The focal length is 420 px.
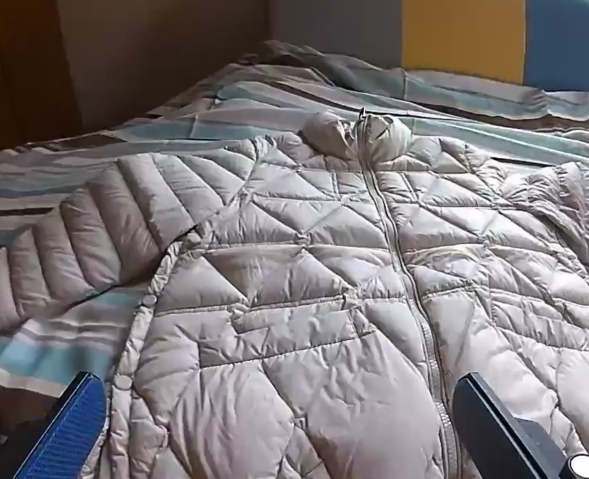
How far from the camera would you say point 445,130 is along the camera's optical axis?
80.6 cm

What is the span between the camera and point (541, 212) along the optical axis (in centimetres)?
47.9

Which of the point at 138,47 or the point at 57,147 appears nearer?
the point at 57,147

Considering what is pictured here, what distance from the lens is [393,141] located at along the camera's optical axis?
58.5cm

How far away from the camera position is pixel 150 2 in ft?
4.46

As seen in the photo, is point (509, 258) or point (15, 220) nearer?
point (509, 258)

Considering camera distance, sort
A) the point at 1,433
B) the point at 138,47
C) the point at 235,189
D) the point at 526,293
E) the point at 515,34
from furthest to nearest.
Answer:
the point at 138,47 → the point at 515,34 → the point at 235,189 → the point at 526,293 → the point at 1,433

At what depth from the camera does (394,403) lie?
0.903 ft

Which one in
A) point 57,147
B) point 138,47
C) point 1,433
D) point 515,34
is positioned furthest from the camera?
point 138,47

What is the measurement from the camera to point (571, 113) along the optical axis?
98.8 cm

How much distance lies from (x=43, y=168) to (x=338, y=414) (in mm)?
657

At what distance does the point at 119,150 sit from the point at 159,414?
530 millimetres

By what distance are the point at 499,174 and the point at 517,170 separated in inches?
1.41

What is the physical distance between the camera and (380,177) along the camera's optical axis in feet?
1.84

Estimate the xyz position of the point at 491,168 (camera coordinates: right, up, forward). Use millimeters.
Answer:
(292, 108, 578)

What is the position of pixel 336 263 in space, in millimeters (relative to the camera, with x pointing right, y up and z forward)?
(40, -23, 405)

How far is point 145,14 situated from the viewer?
4.568 ft

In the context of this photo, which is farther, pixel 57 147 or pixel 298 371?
pixel 57 147

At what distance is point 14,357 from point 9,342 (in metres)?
0.02

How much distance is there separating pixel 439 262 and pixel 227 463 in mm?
277

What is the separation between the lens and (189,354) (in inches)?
12.53

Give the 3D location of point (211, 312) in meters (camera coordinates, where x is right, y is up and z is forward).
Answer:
(-0.071, -0.062, 0.357)

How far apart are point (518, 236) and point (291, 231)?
26.5 cm
